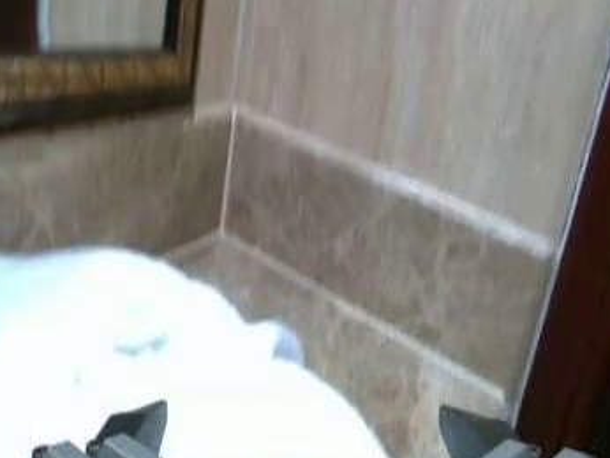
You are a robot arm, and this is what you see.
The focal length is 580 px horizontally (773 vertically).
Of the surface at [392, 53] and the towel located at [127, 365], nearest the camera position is the towel located at [127, 365].
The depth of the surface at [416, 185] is 22.2 inches.
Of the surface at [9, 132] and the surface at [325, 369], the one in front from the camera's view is the surface at [9, 132].
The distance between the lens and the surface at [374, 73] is 22.5 inches.
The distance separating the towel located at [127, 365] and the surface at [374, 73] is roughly 13.4 inches.
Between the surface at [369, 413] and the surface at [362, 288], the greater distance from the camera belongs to the surface at [362, 288].
